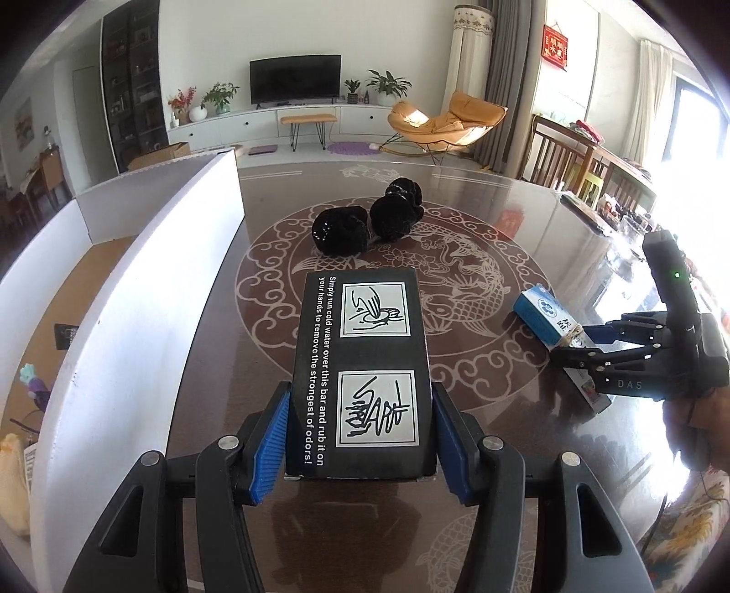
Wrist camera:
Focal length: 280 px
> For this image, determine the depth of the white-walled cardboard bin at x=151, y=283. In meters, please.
roughly 0.14 m
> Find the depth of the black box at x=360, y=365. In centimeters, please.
roughly 10 cm
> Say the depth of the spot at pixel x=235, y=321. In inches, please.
roughly 9 in
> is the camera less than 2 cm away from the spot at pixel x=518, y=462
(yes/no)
no
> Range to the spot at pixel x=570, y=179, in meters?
roughly 1.55 m
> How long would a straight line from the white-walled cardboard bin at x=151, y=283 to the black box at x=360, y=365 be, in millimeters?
roughly 145 mm
